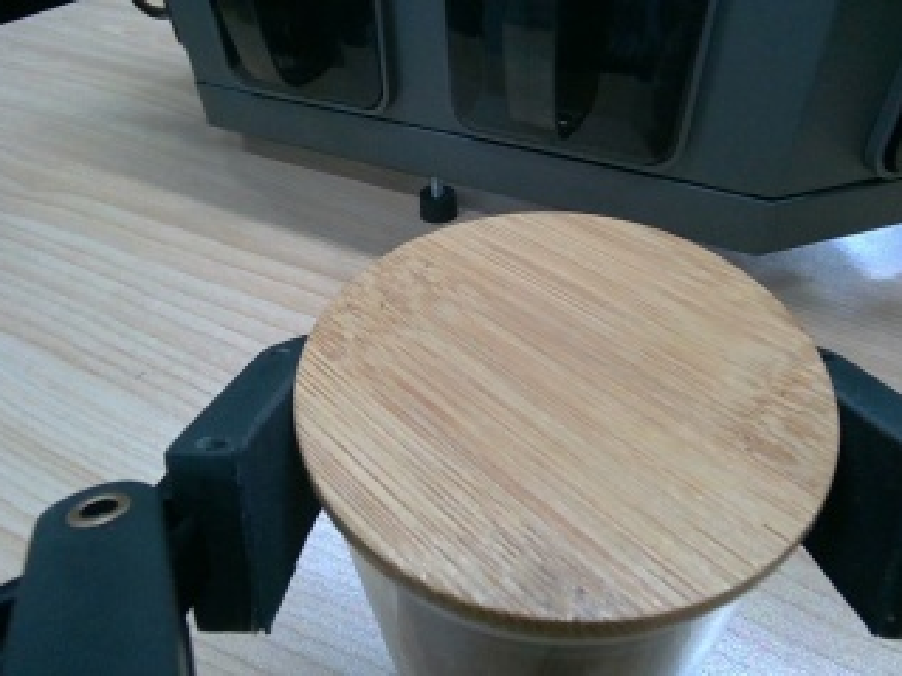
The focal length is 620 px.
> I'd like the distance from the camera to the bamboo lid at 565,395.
6.3 centimetres
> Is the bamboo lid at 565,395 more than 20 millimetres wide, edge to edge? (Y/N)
Y
